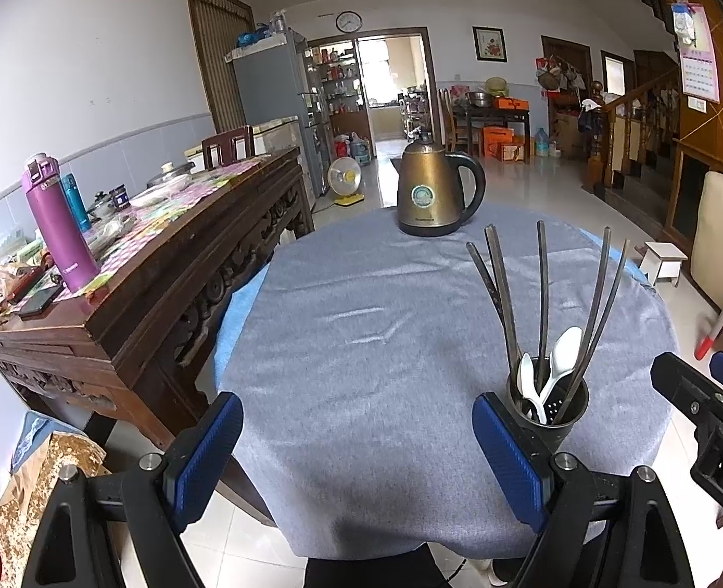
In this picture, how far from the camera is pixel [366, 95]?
4061mm
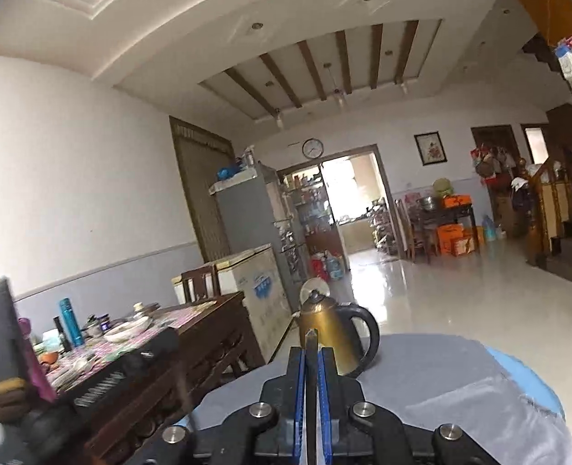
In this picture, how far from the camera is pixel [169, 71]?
2125mm
